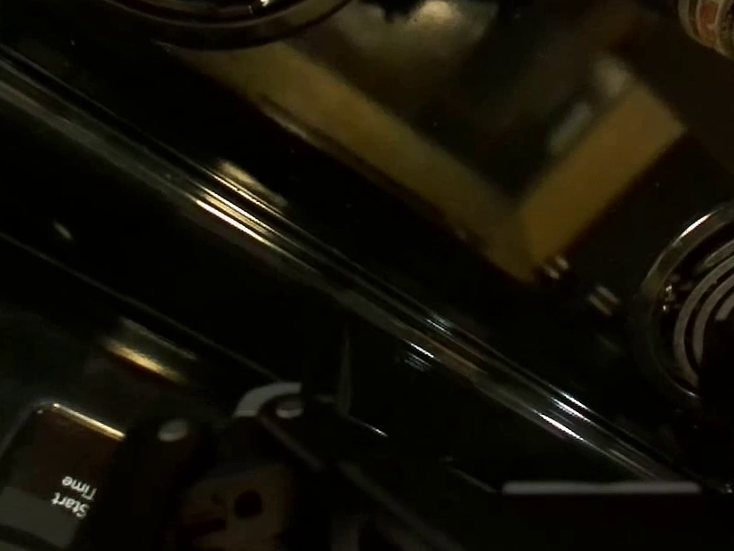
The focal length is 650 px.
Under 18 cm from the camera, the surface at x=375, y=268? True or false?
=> false
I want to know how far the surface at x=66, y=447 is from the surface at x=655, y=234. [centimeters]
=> ~33.5 cm
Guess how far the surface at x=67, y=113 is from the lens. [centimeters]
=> I'd say 36.4 cm.
